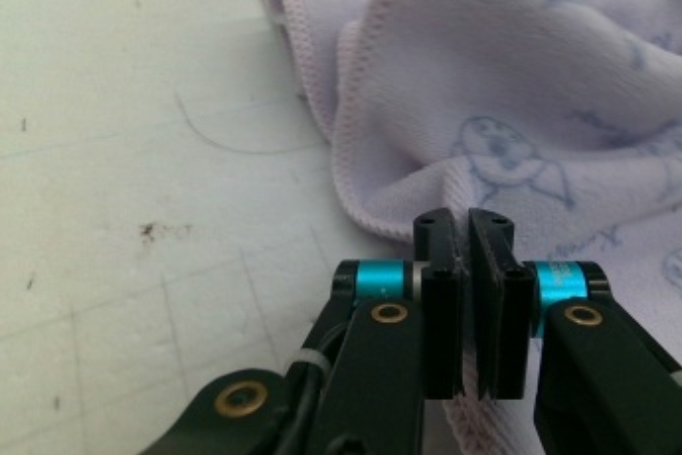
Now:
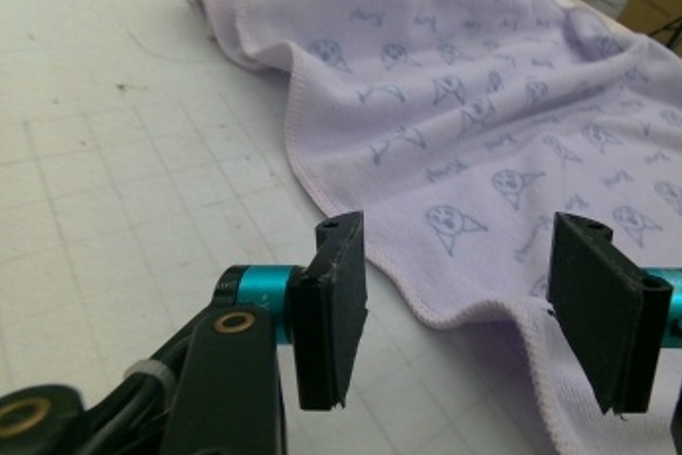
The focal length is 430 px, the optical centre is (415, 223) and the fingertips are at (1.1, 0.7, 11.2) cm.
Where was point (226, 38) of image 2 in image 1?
[322, 102]
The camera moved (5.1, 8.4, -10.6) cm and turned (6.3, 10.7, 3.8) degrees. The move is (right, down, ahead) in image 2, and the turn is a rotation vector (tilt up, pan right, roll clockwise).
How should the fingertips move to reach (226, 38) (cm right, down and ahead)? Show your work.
In image 1: (322, 102)
Lens distortion: small
With the camera's turn undone = (322, 102) rotated by (-6.3, -10.7, -3.8) degrees = (230, 155)
Disparity in y = 155 - 38 = 117 px
Pixels from centre = 155 - 223 = -68 px
Depth = (focal length * move down - pixels from centre * move ahead) / disparity = (430 * 8.4 - (-68) * (-10.6)) / 117 = (3612 - 720.8) / 117 = 2891.2 / 117 = 24.7 cm
Right of the camera ≈ -11.0 cm
Down from the camera ≈ -10.8 cm
Offset = (right, down, depth) - fingertips = (-11.0, -10.8, 24.7) - (1.1, 0.7, 11.2) = (-12.1, -11.5, 13.5) cm
Would the fingertips close on that exact spot? no
